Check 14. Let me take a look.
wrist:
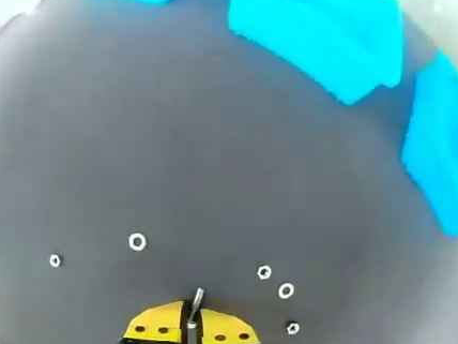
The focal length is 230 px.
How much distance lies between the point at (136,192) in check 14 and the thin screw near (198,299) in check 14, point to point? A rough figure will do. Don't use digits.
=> Seven centimetres.
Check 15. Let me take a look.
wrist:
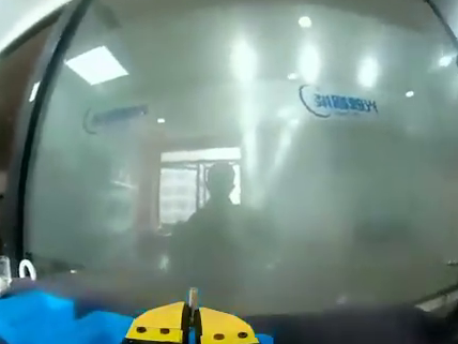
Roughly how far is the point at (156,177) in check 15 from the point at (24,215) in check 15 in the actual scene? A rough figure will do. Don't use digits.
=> Fifty-eight centimetres.
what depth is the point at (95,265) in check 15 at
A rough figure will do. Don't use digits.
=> Fifty-two centimetres.
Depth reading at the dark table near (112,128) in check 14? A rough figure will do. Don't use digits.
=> Twelve centimetres.
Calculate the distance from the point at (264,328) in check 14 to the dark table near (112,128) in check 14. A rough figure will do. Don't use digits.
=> Fifteen centimetres.
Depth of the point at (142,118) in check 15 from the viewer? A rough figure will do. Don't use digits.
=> Fifty-nine centimetres.
